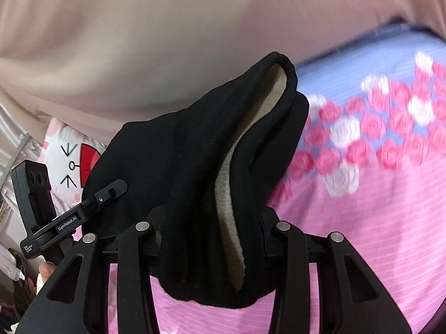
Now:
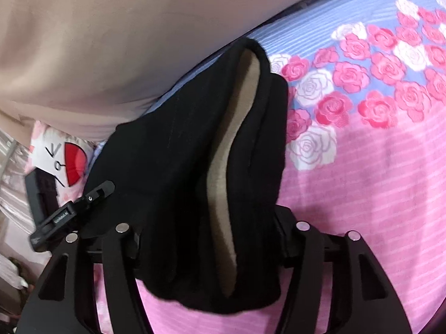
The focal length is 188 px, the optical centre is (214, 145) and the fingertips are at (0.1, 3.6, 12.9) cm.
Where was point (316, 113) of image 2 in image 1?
[346, 154]
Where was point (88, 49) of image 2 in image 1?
[141, 66]
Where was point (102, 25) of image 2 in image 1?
[160, 46]
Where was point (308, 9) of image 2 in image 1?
[341, 55]
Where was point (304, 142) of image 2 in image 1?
[336, 175]
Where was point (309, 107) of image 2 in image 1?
[340, 148]
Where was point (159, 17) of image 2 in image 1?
[218, 49]
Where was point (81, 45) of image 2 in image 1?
[135, 62]
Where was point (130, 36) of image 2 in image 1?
[187, 62]
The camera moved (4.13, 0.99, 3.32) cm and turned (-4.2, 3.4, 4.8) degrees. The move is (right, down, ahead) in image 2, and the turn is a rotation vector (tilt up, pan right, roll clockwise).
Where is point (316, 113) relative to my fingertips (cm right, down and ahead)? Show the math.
Match in image 1: (346, 154)
Lens distortion: too large to triangulate
Depth by eye ≈ 11.1 cm
Right of the camera ≈ 6.9 cm
Down from the camera ≈ -2.1 cm
From the fingertips = (right, down, depth) - fingertips = (6.9, -2.1, 11.1) - (0.1, 3.6, 12.9) = (6.8, -5.7, -1.8) cm
Would the fingertips close on that exact spot? no
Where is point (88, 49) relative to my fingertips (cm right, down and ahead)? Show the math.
Match in image 1: (141, 66)
Lens distortion: too large to triangulate
Depth by eye ≈ 19.8 cm
Right of the camera ≈ -18.0 cm
Down from the camera ≈ -13.7 cm
From the fingertips = (right, down, depth) - fingertips = (-18.0, -13.7, 19.8) - (0.1, 3.6, 12.9) = (-18.1, -17.3, 6.9) cm
Would the fingertips close on that exact spot? no
